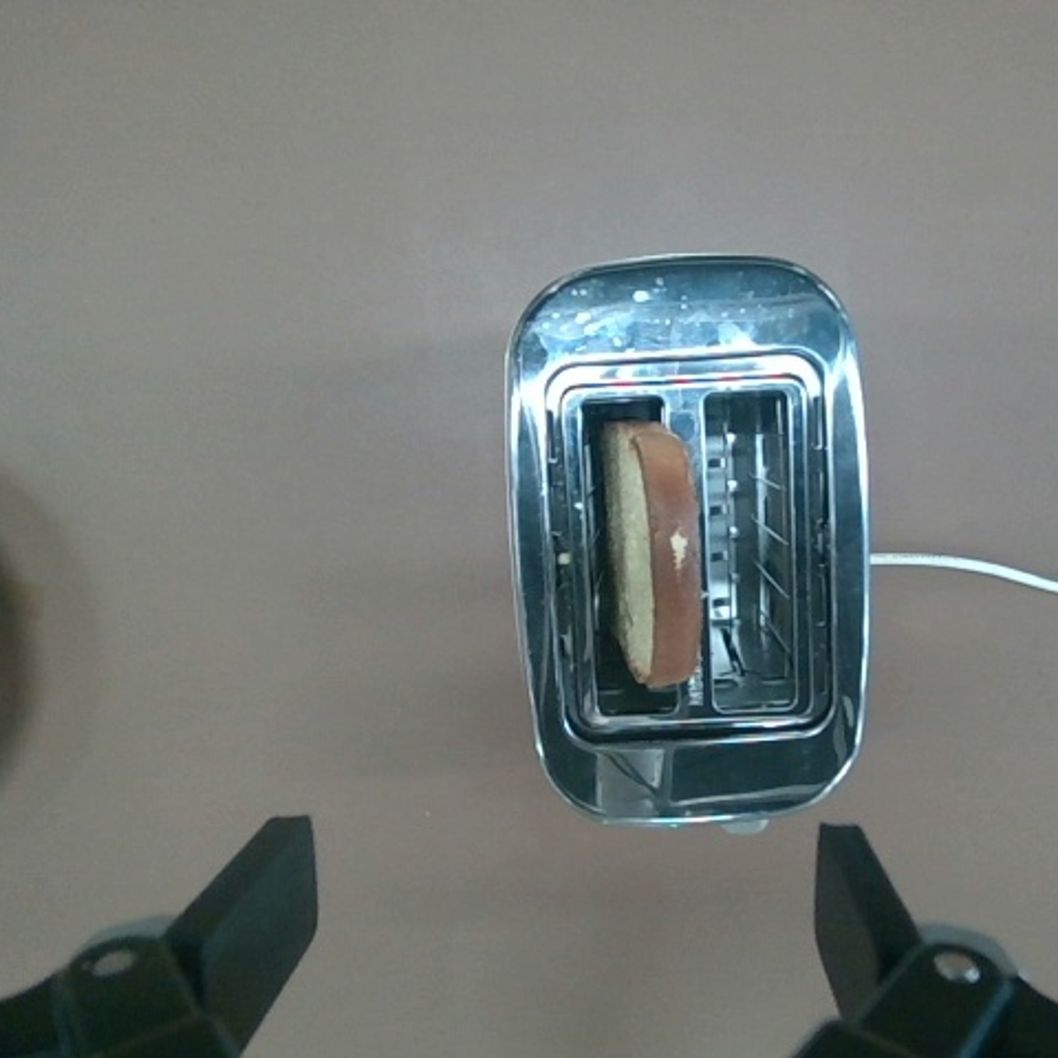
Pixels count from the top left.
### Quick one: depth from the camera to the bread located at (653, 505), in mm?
About 312 mm.

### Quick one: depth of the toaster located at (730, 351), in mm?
About 354 mm.

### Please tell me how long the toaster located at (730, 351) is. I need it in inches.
Somewhere around 9.7 in.

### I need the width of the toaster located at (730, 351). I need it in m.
Around 0.153 m, I'd say.

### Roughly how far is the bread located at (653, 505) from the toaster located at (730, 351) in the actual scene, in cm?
Around 8.4 cm.

